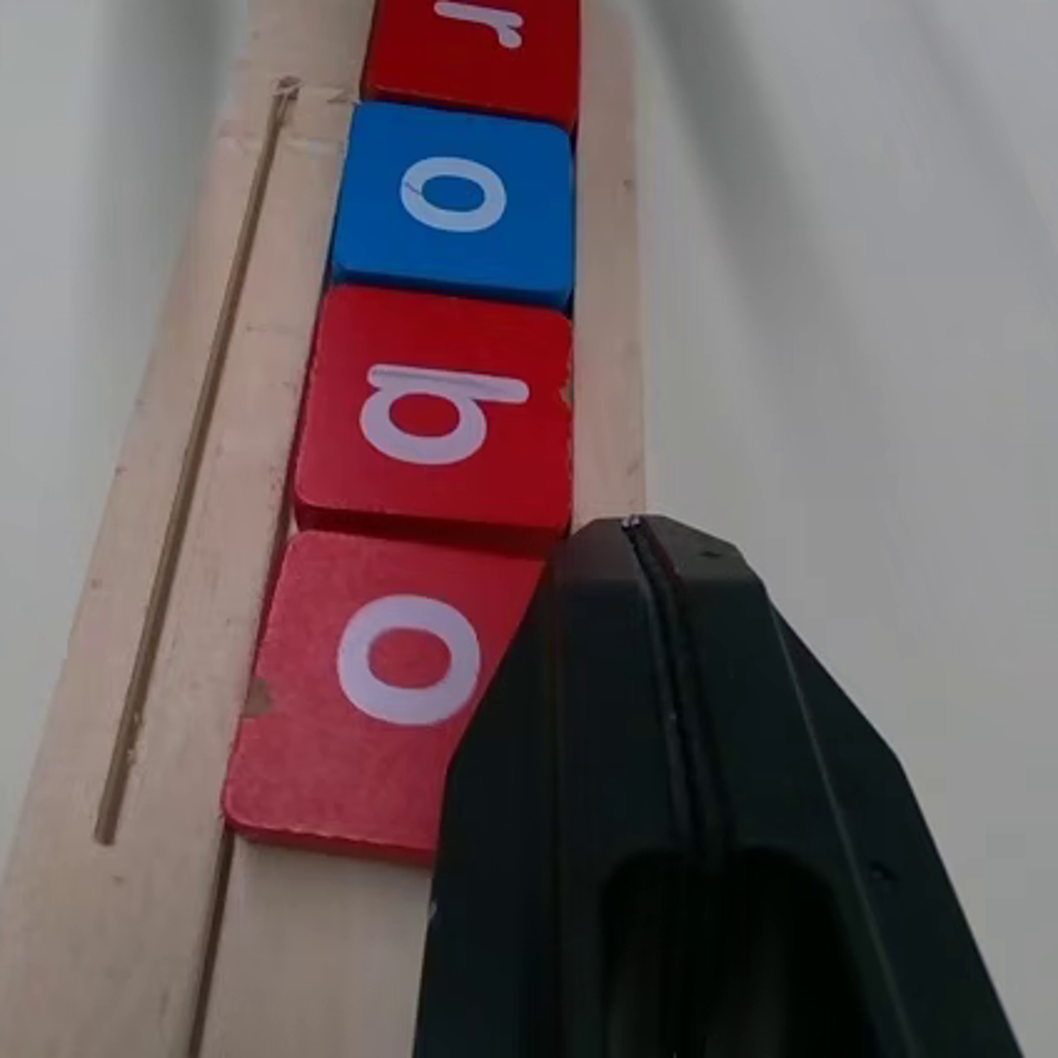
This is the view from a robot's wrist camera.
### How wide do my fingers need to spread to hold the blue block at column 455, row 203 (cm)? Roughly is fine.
Probably around 3 cm.

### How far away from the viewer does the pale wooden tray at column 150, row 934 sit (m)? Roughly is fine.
I'd say 0.09 m.

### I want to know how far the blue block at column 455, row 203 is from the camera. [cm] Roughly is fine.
Estimated at 13 cm.

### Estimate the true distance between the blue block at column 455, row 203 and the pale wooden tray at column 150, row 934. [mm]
Best guess: 92 mm.

